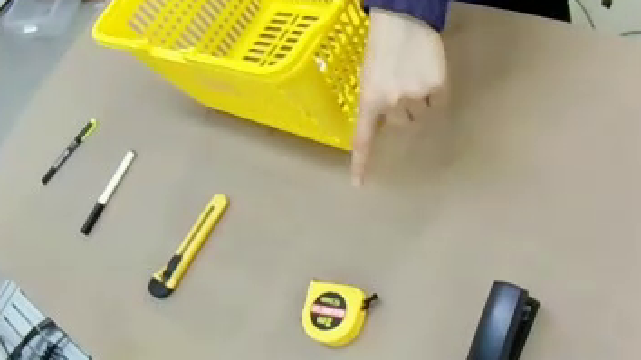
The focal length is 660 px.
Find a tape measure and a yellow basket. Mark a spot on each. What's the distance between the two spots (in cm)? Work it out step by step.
Tape measure: at (332, 319), depth ≈ 61.9 cm
Yellow basket: at (238, 8), depth ≈ 86.1 cm
Offset in the image plane ≈ 42.1 cm
Depth offset = 86.1 - 61.9 = 24.2 cm
Straight-line distance = sqrt(offset in the image plane^2 + depth offset^2) = sqrt(42.1^2 + 24.2^2) = 48.6 cm
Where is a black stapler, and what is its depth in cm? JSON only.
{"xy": [507, 315], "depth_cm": 50.2}
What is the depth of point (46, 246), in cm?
93.3
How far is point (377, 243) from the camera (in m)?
0.655
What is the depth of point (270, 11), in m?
0.881
